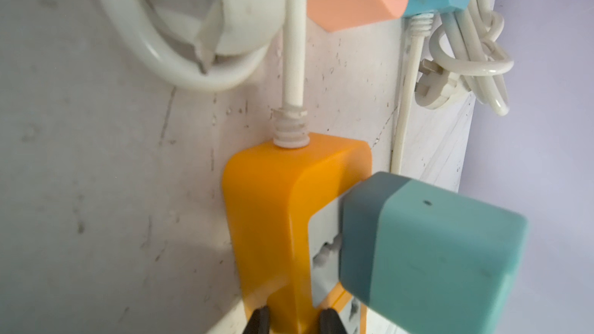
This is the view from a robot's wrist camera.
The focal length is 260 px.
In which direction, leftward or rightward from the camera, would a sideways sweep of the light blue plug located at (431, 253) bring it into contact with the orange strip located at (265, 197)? leftward
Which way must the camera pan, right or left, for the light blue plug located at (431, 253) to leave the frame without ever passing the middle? left
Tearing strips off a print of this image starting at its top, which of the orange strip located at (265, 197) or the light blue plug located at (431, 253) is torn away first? the orange strip
